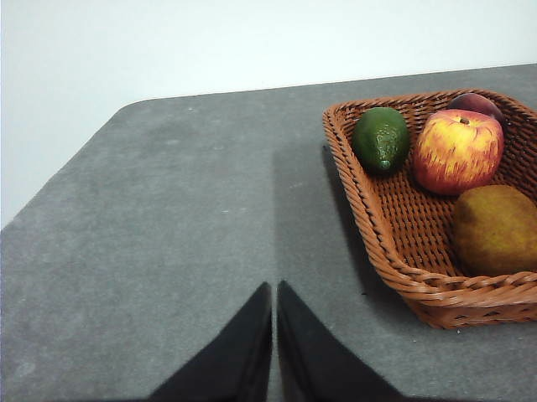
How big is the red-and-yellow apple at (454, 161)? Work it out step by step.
Actual size ≈ 7.4 cm
Opposite edges: (445, 194), (469, 111)
Size in pixels = √((469 - 445)² + (194 - 111)²) = 86 px
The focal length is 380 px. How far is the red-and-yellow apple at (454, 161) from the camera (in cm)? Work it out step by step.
Distance from the camera = focal length × actual size / size in pixels = 380 × 7.4 / 86 = 32.7 cm
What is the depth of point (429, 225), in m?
0.312
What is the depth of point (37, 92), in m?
0.694
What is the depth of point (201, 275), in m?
0.300
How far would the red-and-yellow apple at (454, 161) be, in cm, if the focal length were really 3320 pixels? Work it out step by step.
Distance from the camera = focal length × actual size / size in pixels = 3320 × 7.4 / 86 = 285.7 cm
